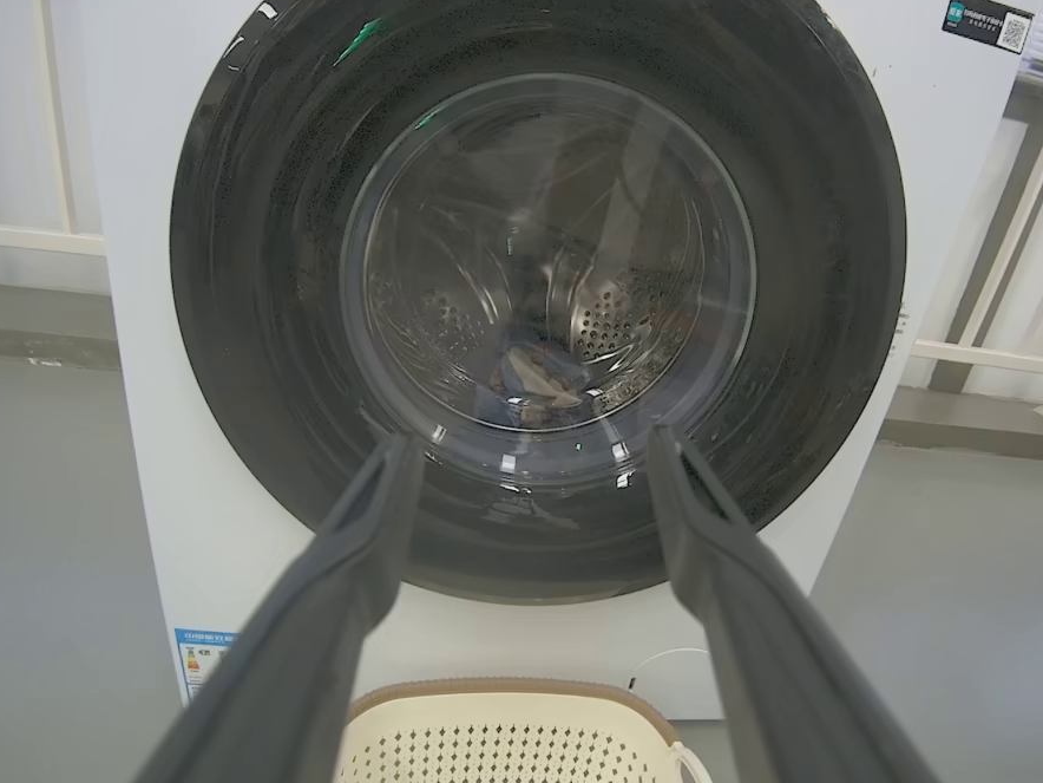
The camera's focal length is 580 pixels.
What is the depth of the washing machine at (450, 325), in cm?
40.2
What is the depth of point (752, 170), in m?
0.358
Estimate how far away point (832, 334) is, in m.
0.388
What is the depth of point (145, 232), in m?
0.343
